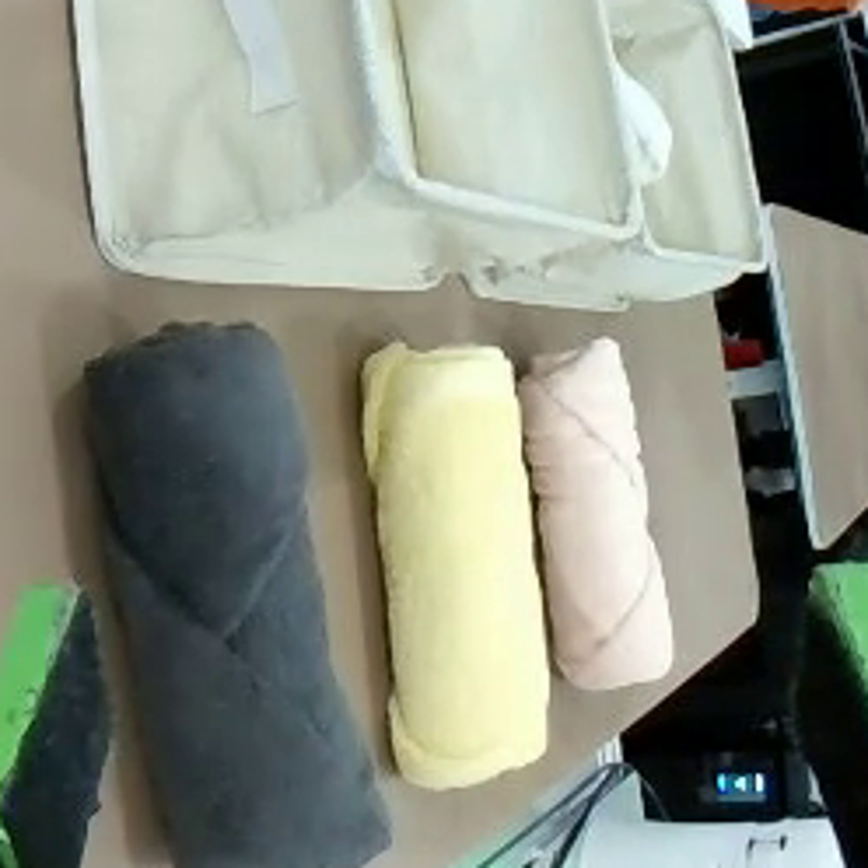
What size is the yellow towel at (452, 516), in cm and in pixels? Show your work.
Physical span: about 20.7 cm
Edge pixels: (438, 351), (476, 783)
Span in the image = sqrt((476 - 438)^2 + (783 - 351)^2) = 434 px
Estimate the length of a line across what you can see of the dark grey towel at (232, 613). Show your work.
Physical span: about 7.2 cm
Edge pixels: (126, 637), (321, 594)
Span in the image = sqrt((321 - 126)^2 + (637 - 594)^2) = 200 px
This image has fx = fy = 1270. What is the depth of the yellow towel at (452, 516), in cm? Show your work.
Depth = focal length * physical span / span in the image = 1270 * 20.7 / 434 = 60.6 cm
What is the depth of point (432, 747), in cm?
56.6
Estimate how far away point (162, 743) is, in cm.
42.3
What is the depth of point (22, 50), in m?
0.465
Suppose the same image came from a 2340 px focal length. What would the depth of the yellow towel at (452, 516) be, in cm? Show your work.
Depth = focal length * physical span / span in the image = 2340 * 20.7 / 434 = 111.6 cm
